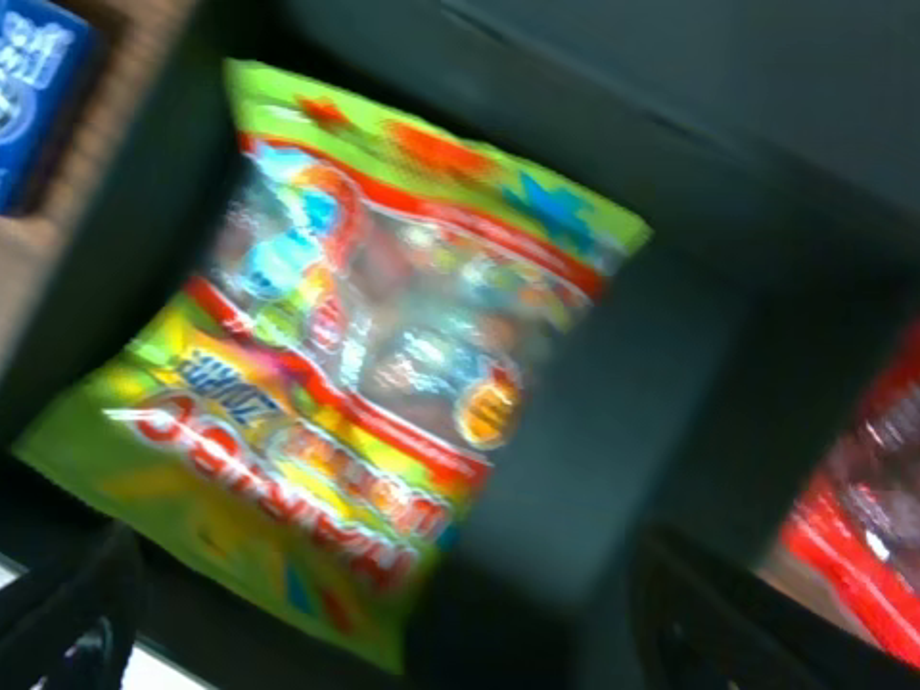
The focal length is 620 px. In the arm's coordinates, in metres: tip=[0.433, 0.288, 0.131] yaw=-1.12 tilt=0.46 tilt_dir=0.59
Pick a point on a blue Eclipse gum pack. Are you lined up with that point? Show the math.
Blue Eclipse gum pack: at (16, 77)
Where the gripper would land: (397, 455)
Offset right in the image: about -0.135 m
Offset up in the image: about 0.131 m
Image right, in the arm's axes = (cos(yaw), sin(yaw)) = (cos(-1.12), sin(-1.12)) = (0.436, -0.900)
Image up, in the arm's axes = (-sin(yaw), cos(yaw)) = (0.900, 0.436)
Move = offset right * image right + offset up * image up = -0.135 * (0.436, -0.900) + 0.131 * (0.900, 0.436) = (0.059, 0.179) m
Goal = tip + move = (0.433, 0.288) + (0.059, 0.179) = (0.492, 0.467) m
Distance to move = sqrt(0.059^2 + 0.179^2) = 0.188 m
Lined up (within 0.02 m)? 0.188 >= 0.02, so no
